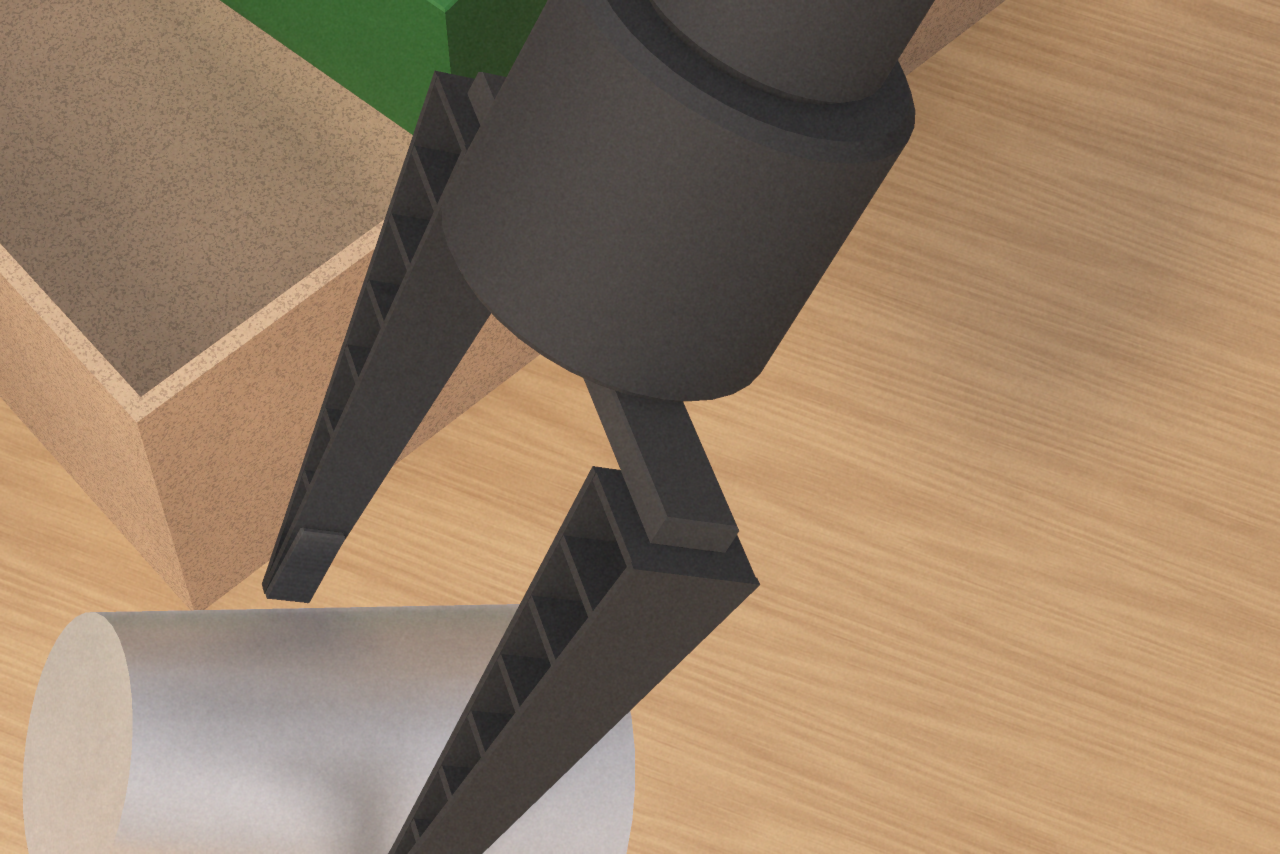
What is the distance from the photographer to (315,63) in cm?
98.9

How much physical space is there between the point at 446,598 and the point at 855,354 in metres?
0.145

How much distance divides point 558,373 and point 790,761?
0.141 meters

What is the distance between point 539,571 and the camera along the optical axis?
1.700 ft

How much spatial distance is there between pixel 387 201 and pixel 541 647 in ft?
1.493

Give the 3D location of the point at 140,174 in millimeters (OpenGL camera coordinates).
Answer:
(-154, 78, -974)

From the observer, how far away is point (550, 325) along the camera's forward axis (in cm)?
50.4

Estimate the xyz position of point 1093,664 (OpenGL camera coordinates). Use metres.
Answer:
(0.129, -0.068, -0.901)

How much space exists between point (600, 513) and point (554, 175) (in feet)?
0.184

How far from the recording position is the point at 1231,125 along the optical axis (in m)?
0.985

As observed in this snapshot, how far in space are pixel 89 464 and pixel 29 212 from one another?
0.366 feet

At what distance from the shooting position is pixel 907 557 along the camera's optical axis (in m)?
0.917

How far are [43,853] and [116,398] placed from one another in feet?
0.773

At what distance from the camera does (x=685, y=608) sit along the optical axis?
0.503 m

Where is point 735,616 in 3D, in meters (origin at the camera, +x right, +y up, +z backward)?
(0.027, -0.054, -0.908)

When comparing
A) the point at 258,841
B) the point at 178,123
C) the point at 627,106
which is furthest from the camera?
the point at 178,123

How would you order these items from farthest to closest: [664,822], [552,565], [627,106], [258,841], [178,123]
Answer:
[178,123], [664,822], [258,841], [552,565], [627,106]

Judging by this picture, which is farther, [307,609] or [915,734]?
[915,734]

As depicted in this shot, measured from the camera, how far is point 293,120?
983 mm

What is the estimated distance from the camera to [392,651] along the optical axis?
59.0cm

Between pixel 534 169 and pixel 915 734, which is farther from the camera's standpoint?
pixel 915 734

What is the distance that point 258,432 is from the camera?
2.800 ft

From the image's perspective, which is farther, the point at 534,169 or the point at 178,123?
the point at 178,123
